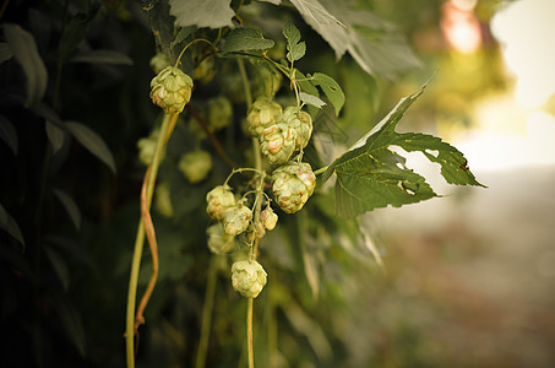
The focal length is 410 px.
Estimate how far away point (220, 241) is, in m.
0.38
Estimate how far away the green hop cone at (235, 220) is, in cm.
29.6
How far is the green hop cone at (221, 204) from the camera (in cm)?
32.6
